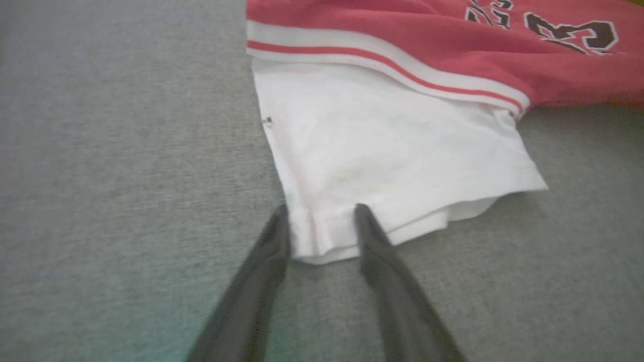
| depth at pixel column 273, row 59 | 0.14 m |
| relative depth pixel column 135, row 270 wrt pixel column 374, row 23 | -0.06 m |
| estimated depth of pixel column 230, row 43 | 0.14 m |
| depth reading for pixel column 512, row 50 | 0.15 m |
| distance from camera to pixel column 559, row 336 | 0.09 m |
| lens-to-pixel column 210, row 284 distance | 0.08 m |
